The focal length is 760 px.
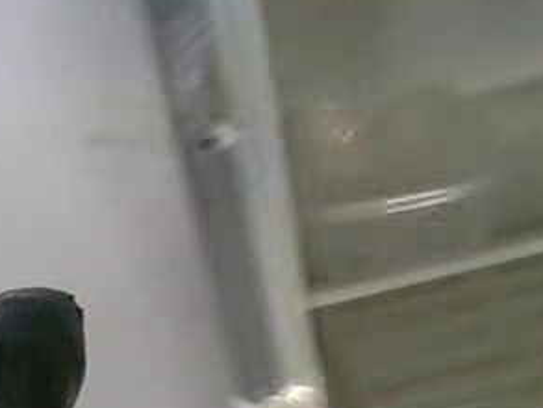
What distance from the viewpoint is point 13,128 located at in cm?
72.1

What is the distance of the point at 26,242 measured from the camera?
0.77 meters

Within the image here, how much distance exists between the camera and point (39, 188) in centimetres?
74.7

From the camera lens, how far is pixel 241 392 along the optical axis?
321mm

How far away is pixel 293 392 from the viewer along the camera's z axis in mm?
314

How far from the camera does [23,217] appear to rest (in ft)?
2.49

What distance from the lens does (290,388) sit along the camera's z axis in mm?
310
